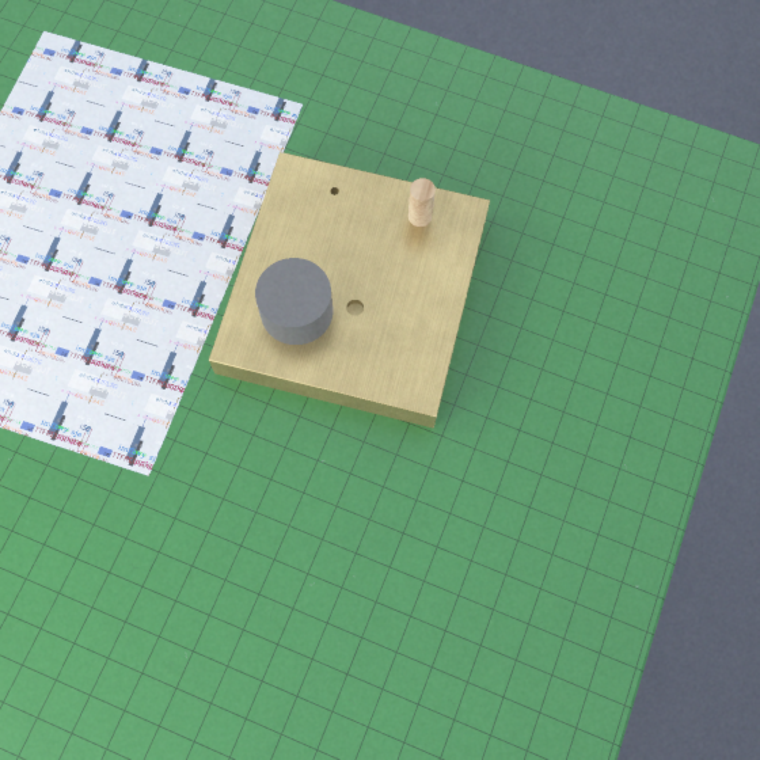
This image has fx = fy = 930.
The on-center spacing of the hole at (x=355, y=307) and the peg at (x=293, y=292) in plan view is 3.8 centimetres.
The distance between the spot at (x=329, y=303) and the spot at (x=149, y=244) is 15.7 centimetres.
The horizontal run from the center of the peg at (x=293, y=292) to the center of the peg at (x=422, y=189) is 10.8 centimetres.
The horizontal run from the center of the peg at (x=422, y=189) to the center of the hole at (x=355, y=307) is 8.1 centimetres.
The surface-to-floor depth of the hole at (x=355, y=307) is 0.6 centimetres.
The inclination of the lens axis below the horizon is 71 deg.
